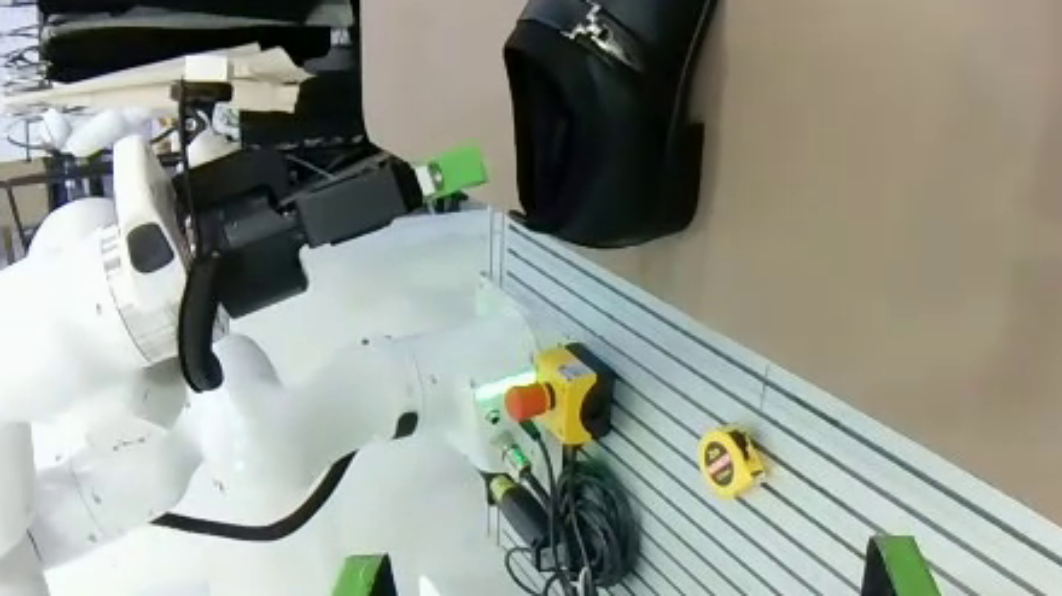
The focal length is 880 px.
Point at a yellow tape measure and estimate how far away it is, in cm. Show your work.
Position in the image: (730, 459)
Endpoints: (708, 430), (750, 489)
Size in the image = √((750 - 708)² + (489 - 430)²) = 72 px
True size ≈ 6.2 cm
Distance = focal length · true size / size in the image = 880 · 6.2 / 72 = 75.8 cm
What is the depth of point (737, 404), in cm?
74.1
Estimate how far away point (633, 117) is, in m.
0.465
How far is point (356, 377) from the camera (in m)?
0.925
